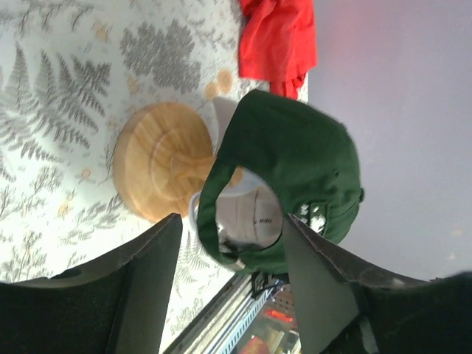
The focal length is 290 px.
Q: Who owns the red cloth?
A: I can't tell who owns it from a photo.
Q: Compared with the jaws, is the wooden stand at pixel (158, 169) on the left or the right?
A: left
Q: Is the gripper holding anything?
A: It doesn't seem to have a firm hold on anything, though its fingers are right by the dark green fabric item and may be touching it.
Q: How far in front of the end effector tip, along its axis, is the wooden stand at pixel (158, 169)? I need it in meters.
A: 0.144
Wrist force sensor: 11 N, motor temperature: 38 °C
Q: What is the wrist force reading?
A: 11 N
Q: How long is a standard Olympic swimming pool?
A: A standard Olympic swimming pool is 50 metres long.
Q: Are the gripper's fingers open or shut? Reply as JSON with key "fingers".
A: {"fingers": "open"}
